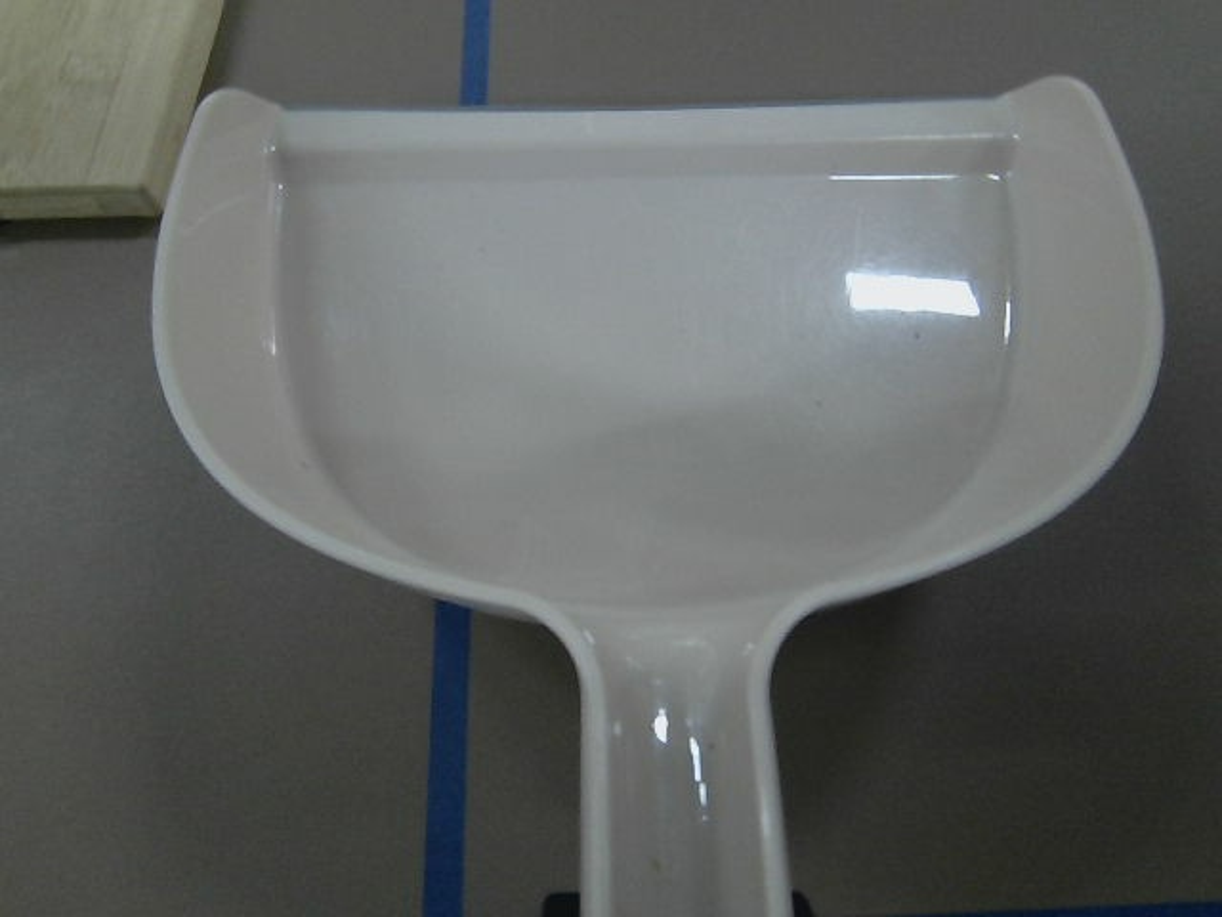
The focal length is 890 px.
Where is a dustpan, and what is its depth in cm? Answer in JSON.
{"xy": [659, 386], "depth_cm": 22.9}
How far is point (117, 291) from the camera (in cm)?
29.4
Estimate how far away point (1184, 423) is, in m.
0.26
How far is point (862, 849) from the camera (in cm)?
22.3
